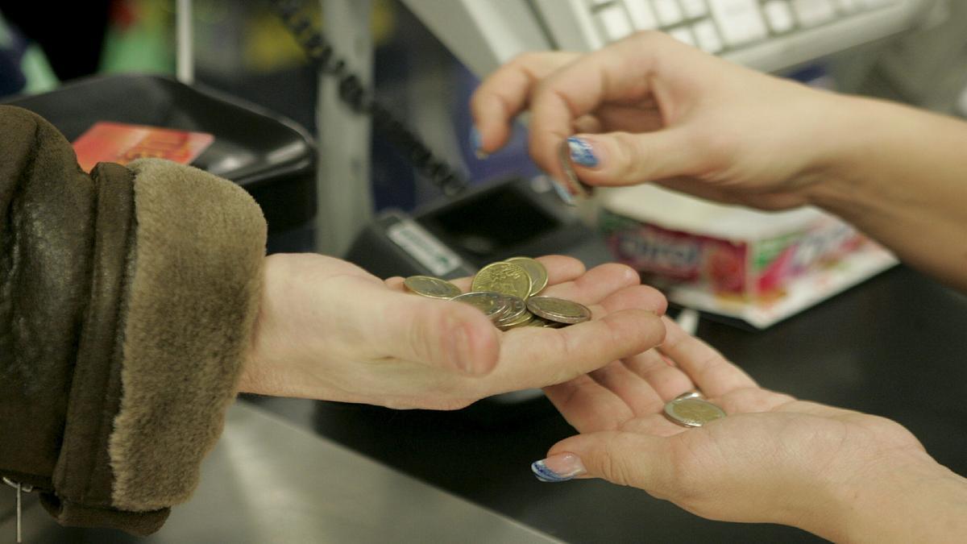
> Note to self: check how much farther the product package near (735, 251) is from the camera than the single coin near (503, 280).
0.096 meters
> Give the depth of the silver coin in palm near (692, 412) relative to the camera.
0.559 meters
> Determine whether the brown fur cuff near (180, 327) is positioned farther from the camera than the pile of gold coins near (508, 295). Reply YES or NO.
NO
